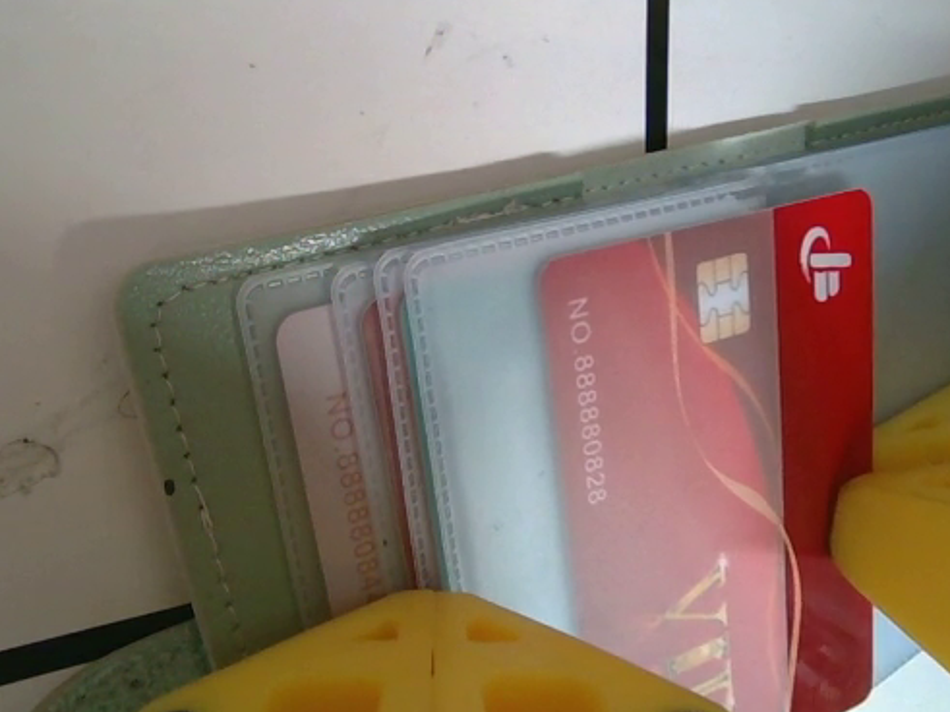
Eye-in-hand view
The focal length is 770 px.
Is the claw hovering to the right of the red credit card at (678, 444)? Answer yes or no.
No
As seen in the picture, which way should the gripper move horizontally to make room between itself and the sage-green card holder at (184, 444)?
Right
which way vertically in the image should the gripper go to move toward the red credit card at (678, 444), down or up?
Up
